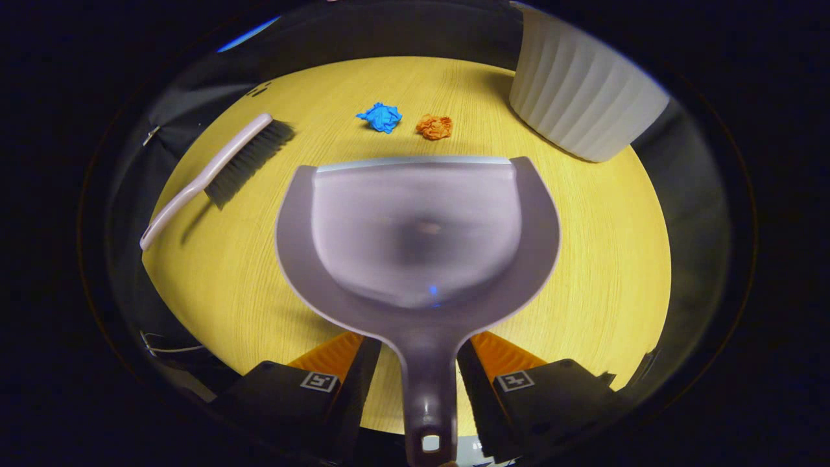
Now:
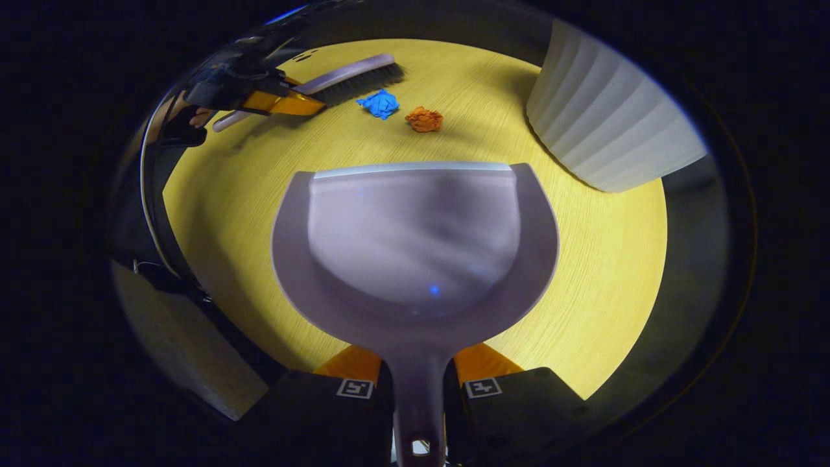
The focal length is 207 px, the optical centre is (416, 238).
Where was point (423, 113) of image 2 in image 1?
[434, 119]
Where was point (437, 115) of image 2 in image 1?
[447, 120]
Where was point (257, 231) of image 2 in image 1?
[274, 281]
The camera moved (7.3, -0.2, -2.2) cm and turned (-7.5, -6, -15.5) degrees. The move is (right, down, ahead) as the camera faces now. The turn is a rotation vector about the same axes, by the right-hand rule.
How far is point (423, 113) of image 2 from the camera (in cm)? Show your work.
Same point in image 1: (434, 119)
Lens distortion: too large to triangulate
Estimated depth ~ 18.9 cm
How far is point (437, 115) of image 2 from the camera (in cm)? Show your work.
Same point in image 1: (447, 120)
Lens distortion: too large to triangulate
Estimated depth ~ 19.0 cm
